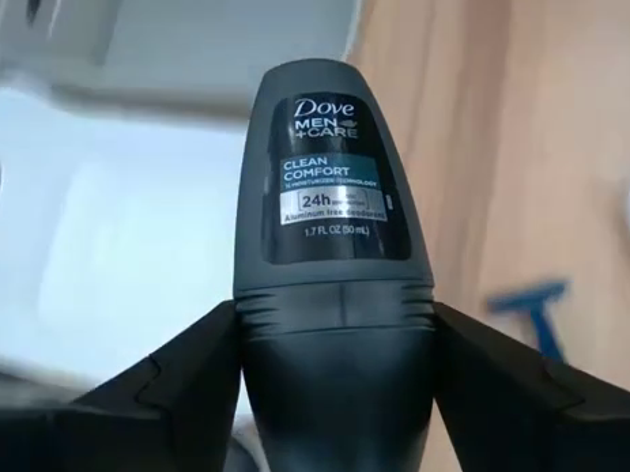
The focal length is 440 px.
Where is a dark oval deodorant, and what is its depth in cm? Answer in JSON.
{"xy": [332, 270], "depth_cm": 8.8}
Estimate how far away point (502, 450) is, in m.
0.071
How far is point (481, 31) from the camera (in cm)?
27.5
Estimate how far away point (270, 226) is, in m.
0.095
